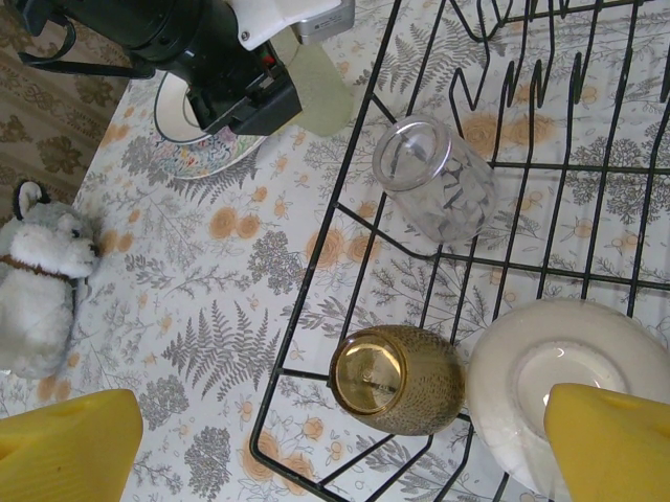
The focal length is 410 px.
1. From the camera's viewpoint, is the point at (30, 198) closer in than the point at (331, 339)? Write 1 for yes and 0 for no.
0
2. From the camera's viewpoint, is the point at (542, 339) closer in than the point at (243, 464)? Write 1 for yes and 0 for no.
1
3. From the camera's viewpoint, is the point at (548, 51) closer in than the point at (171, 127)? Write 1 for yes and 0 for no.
1
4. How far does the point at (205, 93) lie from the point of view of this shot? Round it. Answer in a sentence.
From the lens, the point at (205, 93) is about 28 cm away.
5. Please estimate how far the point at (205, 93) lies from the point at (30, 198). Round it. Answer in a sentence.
The direct distance between the point at (205, 93) and the point at (30, 198) works out to 39 cm.
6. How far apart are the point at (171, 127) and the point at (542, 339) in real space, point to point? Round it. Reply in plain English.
Straight-line distance, the point at (171, 127) to the point at (542, 339): 51 cm.
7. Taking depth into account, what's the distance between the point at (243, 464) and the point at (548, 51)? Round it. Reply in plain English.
Straight-line distance, the point at (243, 464) to the point at (548, 51): 45 cm.
